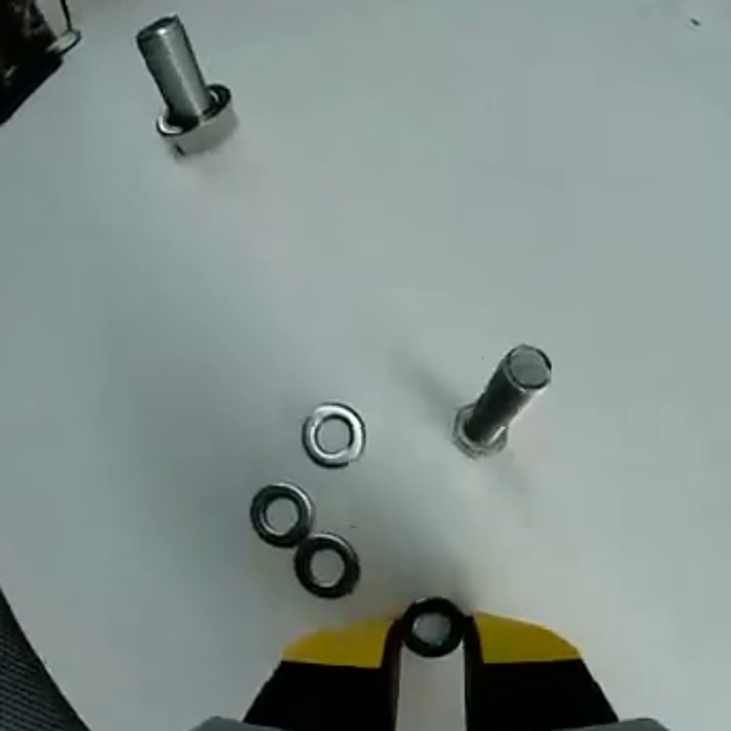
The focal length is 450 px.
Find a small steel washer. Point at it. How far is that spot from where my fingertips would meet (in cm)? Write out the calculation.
Where the fingertips would meet: pixel (452, 607), depth ≈ 12.8 cm
Small steel washer: pixel (282, 491), depth ≈ 12.9 cm
Ahead = object depth − fingertip depth = 12.9 − 12.8 = 0.1 cm
Right of the fingertips ≈ -5.1 cm
Down from the fingertips ≈ -3.5 cm
Straight-line distance = √(ahead² + right² + down²) = √(0.1² + (-5.1)² + (-3.5)²) = 6.2 cm
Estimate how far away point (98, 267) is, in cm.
14.7
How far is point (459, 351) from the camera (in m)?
0.139
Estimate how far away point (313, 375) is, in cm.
13.7
